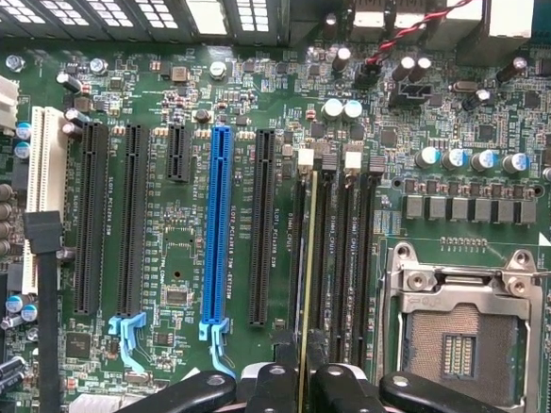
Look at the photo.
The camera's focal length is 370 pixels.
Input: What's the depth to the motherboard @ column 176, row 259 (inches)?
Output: Around 7.0in.
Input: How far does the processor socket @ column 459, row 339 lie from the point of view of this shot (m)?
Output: Roughly 0.171m.
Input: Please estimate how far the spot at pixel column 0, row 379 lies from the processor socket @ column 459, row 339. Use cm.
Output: Approximately 21.6cm.
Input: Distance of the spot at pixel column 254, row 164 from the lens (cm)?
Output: Roughly 17.3cm.
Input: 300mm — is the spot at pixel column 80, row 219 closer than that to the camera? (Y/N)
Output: Y
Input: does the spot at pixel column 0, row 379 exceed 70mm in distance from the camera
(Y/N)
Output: Y
